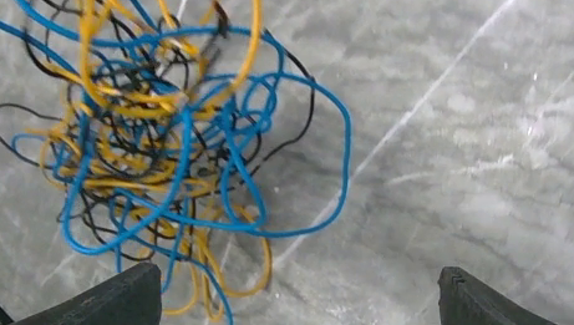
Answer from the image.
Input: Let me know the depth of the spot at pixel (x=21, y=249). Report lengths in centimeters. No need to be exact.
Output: Estimated at 33 cm.
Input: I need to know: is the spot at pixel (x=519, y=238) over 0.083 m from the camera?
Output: yes
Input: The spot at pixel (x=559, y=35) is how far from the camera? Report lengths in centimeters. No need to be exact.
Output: Roughly 17 cm.
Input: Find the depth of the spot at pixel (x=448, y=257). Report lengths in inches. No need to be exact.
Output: Roughly 7 in.
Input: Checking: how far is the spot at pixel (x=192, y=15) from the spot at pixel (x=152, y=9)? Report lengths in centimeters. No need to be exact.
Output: It comes to 3 cm.
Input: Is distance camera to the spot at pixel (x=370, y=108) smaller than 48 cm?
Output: yes
